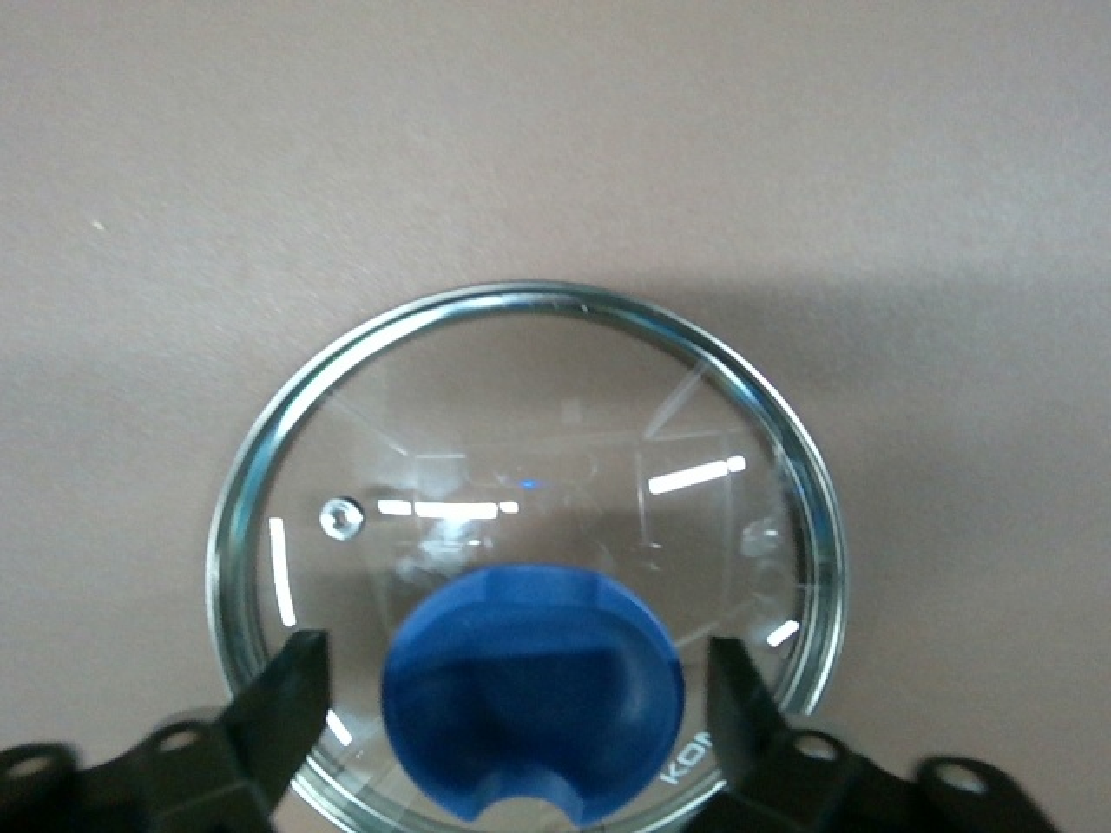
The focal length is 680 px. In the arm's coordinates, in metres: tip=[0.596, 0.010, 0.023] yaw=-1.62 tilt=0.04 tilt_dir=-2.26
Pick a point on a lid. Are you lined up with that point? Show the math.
Lid: pixel (507, 424)
Spot straight below the gripper: (518, 678)
Error right in the picture ≈ -0.002 m
Error up in the picture ≈ 0.060 m
Picture right, in the arm's axes = (cos(yaw), sin(yaw)) = (cos(-1.62), sin(-1.62)) = (-0.049, -0.999)
Picture up, in the arm's axes = (-sin(yaw), cos(yaw)) = (0.999, -0.049)
Move = error right × picture right + error up × picture up = -0.002 × (-0.049, -0.999) + 0.060 × (0.999, -0.049) = (0.060, -0.001) m
New position = tip + move = (0.596, 0.010) + (0.060, -0.001) = (0.656, 0.009) m
Length of the move = √(0.060² + (-0.001)²) = 0.060 m
Lined up (within 0.02 m)? 0.060 ≥ 0.02, so no
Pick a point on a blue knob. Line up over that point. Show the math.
Blue knob: pixel (533, 677)
Spot straight below the gripper: (518, 678)
Error right in the picture ≈ 0.005 m
Error up in the picture ≈ 0.016 m
Picture right, in the arm's axes = (cos(yaw), sin(yaw)) = (cos(-1.62), sin(-1.62)) = (-0.049, -0.999)
Picture up, in the arm's axes = (-sin(yaw), cos(yaw)) = (0.999, -0.049)
Move = error right × picture right + error up × picture up = 0.005 × (-0.049, -0.999) + 0.016 × (0.999, -0.049) = (0.016, -0.006) m
New position = tip + move = (0.596, 0.010) + (0.016, -0.006) = (0.612, 0.004) m
Length of the move = √(0.016² + (-0.006)²) = 0.017 m
Lined up already (within 0.02 m)? 0.017 < 0.02, so yes
